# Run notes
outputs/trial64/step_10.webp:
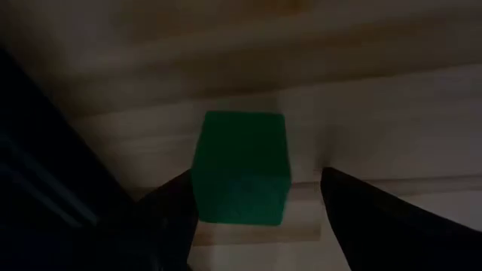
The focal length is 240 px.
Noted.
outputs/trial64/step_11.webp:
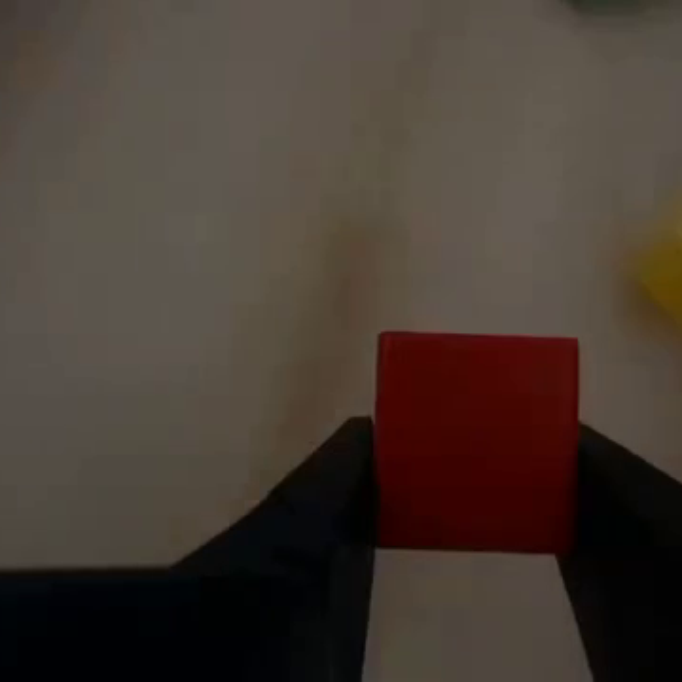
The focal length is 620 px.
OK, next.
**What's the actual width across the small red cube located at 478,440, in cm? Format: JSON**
{"answer_cm": 2.9}

